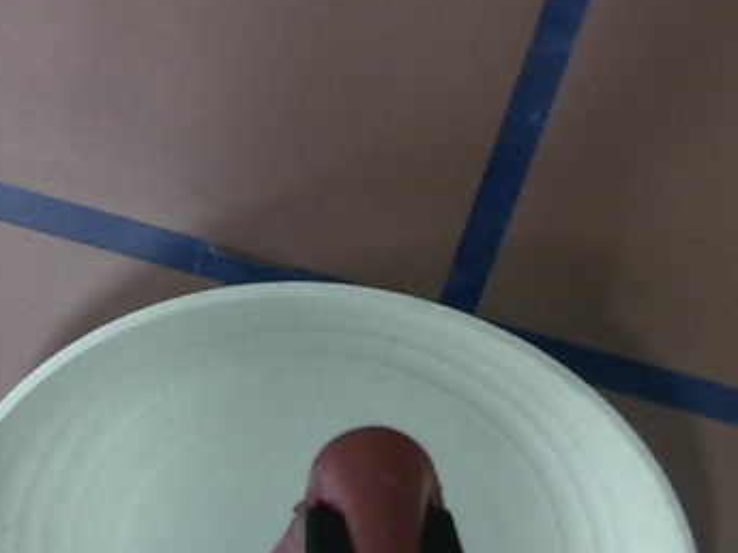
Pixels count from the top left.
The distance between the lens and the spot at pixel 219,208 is 24 cm.
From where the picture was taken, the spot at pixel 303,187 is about 24 cm away.
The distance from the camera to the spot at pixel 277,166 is 24 cm.
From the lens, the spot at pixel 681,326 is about 26 cm away.
